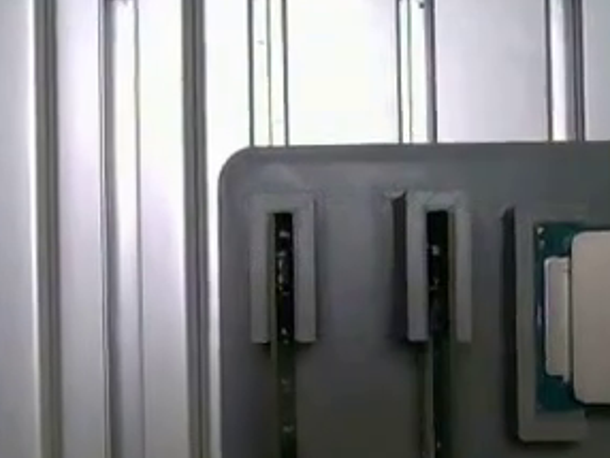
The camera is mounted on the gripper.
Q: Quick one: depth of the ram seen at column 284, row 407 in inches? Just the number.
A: 7.7
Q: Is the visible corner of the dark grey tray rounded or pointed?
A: Rounded
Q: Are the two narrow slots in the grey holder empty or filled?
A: Filled
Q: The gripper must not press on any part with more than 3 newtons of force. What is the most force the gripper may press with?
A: 3 newtons
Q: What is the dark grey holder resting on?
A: A ridged, silvery metal surface
